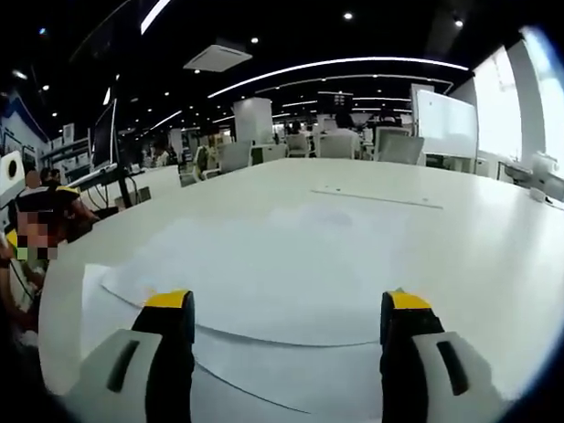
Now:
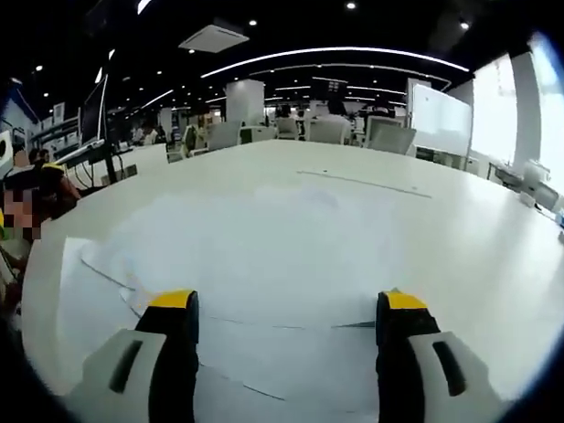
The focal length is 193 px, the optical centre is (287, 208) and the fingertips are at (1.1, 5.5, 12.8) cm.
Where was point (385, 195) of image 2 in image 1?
[396, 209]
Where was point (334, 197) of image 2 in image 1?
[345, 214]
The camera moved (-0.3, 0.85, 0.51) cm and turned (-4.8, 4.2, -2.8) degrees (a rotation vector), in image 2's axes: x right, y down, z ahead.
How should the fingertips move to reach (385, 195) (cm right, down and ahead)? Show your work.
Same point in image 1: (396, 209)
Lens distortion: too large to triangulate
Estimated depth: about 29.9 cm
Right of the camera: about 16.7 cm
Down from the camera: about -2.3 cm
Offset = (right, down, depth) - fingertips = (16.7, -2.3, 29.9) - (1.1, 5.5, 12.8) = (15.6, -7.8, 17.1) cm
Between the fingers? no
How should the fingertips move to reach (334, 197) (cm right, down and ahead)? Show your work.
Same point in image 1: (345, 214)
Lens distortion: small
With the camera's turn undone = (345, 214) rotated by (4.8, -4.2, 2.8) degrees = (330, 200)
Shift in x = 330 - 334 = -4 px, too small to triangulate
Estimated depth: about 28.5 cm
Right of the camera = (x - centre x) * depth / focal length = (334 - 287) * 28.5 / 193 = 6.9 cm
Down from the camera = (y - centre y) * depth / focal length = (197 - 208) * 28.5 / 193 = -1.6 cm
Offset = (right, down, depth) - fingertips = (6.9, -1.6, 28.5) - (1.1, 5.5, 12.8) = (5.8, -7.1, 15.7) cm
Between the fingers? no
